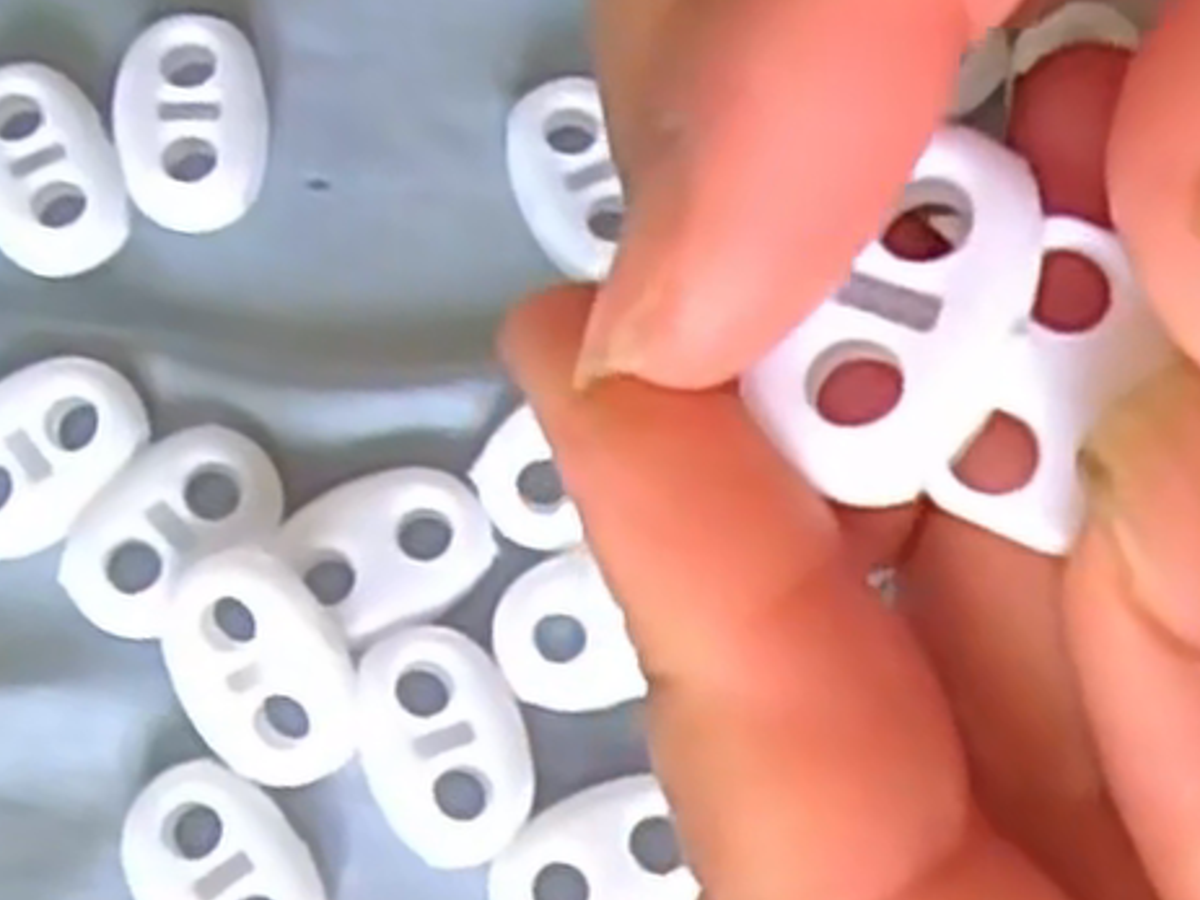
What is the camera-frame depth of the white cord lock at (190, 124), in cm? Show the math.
Edge pixels: (190, 14), (190, 235)
Actual size across the line of sight ≈ 2.2 cm
Size in pixels = 235 - 14 = 221 px
Focal length ≈ 1920 px
Depth = focal length × actual size / size in pixels = 1920 × 2.2 / 221 = 19.1 cm
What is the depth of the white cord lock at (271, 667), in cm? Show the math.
Edge pixels: (259, 545), (259, 783)
Actual size across the line of sight ≈ 2.2 cm
Size in pixels = 783 - 545 = 238 px
Depth = focal length × actual size / size in pixels = 1920 × 2.2 / 238 = 17.7 cm
